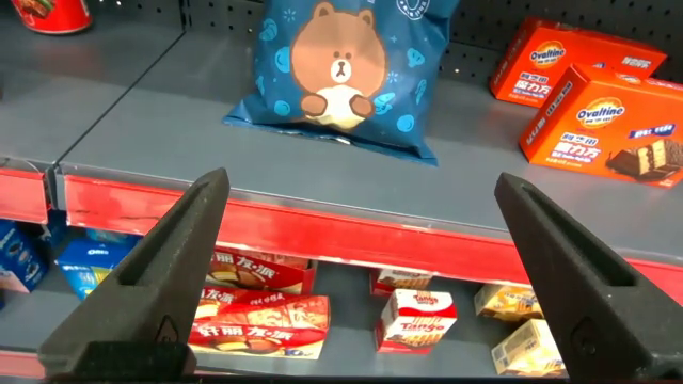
### What is the distance between the camera and the bear bag located at (342, 64) in centimetres? Number only.
31.1

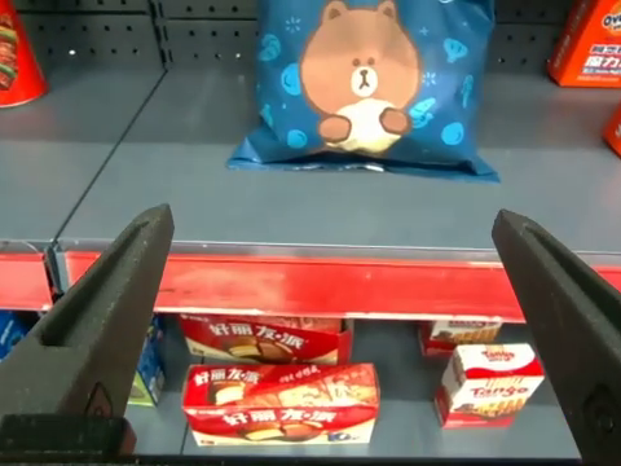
### What is the distance between the camera and the blue bear bag located at (366, 78) in centimetres? Number only.
30.6

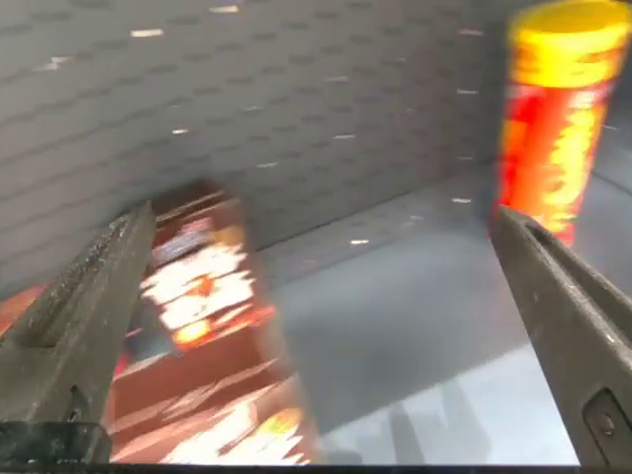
### What is the distance between the camera and the surface at (271, 84) in centimetres? Number only.
33.1

